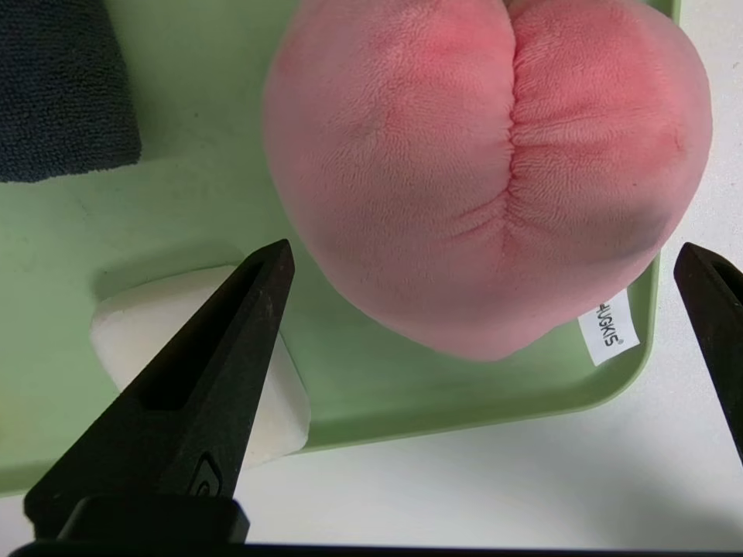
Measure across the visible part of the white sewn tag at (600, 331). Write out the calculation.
True span ≈ 2.3 cm
Edges: (584, 338), (631, 319)
Span in pixels = √((631 - 584)² + (338 - 319)²) = 51 px
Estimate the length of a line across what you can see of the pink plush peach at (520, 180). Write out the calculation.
True span ≈ 11.0 cm
Edges: (274, 180), (700, 180)
Span in pixels = 700 - 274 = 426 px
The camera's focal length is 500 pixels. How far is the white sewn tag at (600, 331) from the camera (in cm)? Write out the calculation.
Distance from the camera = focal length × true span / span in pixels = 500 × 2.3 / 51 = 22.5 cm
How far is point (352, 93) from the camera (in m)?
0.11
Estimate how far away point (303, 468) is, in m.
0.25
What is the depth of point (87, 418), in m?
0.23
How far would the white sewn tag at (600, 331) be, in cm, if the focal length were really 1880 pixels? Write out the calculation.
Distance from the camera = focal length × true span / span in pixels = 1880 × 2.3 / 51 = 84.8 cm
